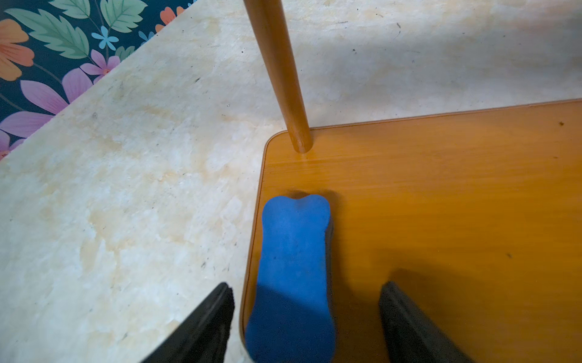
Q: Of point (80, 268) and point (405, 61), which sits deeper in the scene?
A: point (405, 61)
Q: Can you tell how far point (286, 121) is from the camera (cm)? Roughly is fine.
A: 13 cm
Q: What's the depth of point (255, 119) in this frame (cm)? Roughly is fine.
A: 19 cm
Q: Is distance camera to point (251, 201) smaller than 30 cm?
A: yep
